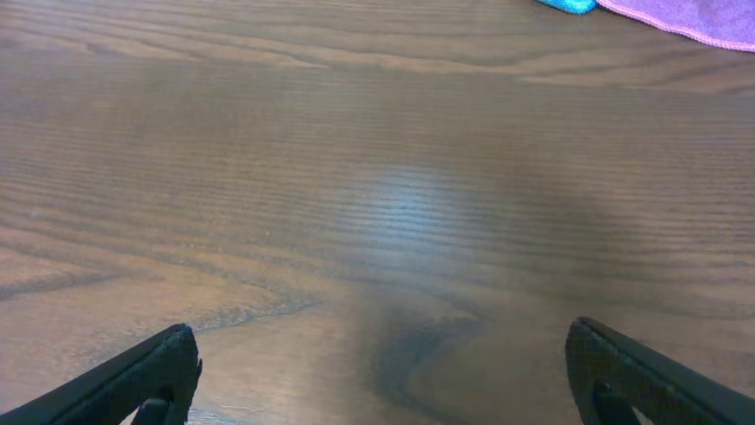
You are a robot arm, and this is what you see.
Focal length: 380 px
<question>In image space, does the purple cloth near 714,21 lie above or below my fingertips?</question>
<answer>Above</answer>
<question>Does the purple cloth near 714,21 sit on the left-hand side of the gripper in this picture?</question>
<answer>No</answer>
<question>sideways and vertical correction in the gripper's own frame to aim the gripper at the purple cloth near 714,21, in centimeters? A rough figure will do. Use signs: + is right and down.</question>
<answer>(26, -8)</answer>
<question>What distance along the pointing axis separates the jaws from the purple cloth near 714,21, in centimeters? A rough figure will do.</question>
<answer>26</answer>
